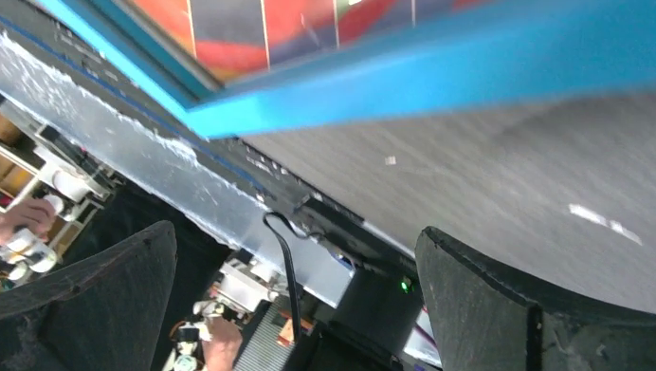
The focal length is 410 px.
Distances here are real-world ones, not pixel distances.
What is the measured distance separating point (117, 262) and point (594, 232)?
176 millimetres

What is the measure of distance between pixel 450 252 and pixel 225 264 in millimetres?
959

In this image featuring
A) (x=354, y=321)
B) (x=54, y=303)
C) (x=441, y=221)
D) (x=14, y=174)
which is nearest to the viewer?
(x=54, y=303)

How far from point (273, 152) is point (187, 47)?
0.314 ft

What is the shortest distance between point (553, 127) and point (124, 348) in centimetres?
14.0

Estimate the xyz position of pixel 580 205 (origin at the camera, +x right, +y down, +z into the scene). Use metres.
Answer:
(0.095, 0.008, 0.160)

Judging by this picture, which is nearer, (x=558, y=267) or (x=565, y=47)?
(x=565, y=47)

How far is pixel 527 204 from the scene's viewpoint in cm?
17.8

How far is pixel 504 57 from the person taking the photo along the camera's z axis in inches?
3.42

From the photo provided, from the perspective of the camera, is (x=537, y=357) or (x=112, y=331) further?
(x=112, y=331)

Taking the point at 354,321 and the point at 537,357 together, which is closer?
the point at 537,357

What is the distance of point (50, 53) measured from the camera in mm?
325

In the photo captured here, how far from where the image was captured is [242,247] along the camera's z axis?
764 mm

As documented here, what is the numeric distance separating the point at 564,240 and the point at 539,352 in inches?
5.26

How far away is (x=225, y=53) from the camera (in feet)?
0.61

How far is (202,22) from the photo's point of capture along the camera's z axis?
17.2 centimetres

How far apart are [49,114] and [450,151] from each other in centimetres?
66.7

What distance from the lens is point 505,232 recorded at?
21.1cm

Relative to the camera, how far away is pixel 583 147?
134mm

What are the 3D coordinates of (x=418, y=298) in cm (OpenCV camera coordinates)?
(7.1, 8.9, 32.8)

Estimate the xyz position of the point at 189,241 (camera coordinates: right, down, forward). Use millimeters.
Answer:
(-362, 145, 1046)

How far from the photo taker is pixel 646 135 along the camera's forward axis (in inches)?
4.64

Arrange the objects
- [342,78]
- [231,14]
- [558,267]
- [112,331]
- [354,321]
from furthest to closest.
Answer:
[354,321] → [558,267] → [231,14] → [342,78] → [112,331]
